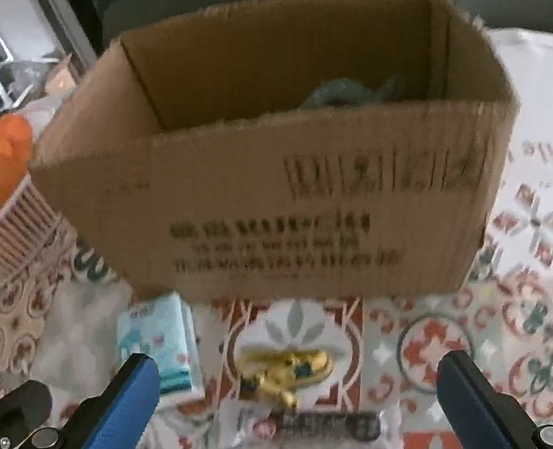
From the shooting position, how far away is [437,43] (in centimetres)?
22.3

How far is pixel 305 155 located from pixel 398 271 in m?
0.103

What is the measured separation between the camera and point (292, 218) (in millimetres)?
183

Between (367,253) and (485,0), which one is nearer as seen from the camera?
(367,253)

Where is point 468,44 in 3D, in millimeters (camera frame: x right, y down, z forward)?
(98, -96, 169)

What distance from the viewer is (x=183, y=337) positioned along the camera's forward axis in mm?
239

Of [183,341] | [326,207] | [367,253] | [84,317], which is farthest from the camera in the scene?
[84,317]

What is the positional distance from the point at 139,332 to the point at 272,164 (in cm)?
15.8

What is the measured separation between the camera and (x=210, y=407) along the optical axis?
23.0cm

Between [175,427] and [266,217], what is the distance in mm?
156

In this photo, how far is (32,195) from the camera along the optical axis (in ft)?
1.088

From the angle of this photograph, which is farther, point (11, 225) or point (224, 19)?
point (11, 225)

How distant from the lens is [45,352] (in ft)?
0.935

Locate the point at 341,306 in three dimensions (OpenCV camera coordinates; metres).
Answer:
(0.043, 0.055, 0.253)

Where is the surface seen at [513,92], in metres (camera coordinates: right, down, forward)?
(0.090, -0.053, 0.124)

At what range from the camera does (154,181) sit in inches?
6.67

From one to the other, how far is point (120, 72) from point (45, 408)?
0.232 m

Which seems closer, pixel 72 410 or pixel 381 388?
pixel 381 388

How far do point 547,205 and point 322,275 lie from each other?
0.655 feet

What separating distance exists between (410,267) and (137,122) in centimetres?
22.6

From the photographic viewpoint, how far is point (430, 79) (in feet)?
0.833

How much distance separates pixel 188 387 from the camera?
8.47 inches

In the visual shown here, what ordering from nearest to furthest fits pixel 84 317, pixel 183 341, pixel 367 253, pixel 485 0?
pixel 367 253 < pixel 183 341 < pixel 84 317 < pixel 485 0
